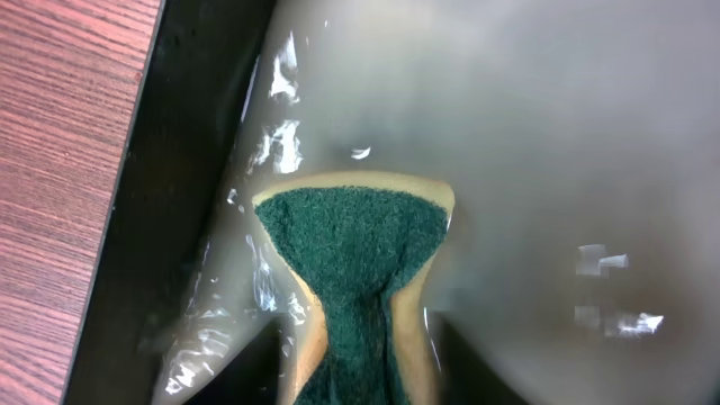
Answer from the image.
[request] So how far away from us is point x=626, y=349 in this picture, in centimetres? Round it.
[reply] about 12 cm
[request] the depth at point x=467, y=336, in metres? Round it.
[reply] about 0.12 m
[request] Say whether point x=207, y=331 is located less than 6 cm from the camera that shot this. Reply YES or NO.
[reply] NO
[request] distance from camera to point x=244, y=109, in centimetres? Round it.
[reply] about 12 cm
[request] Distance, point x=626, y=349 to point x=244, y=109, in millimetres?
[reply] about 145 mm
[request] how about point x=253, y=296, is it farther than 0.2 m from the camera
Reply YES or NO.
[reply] NO
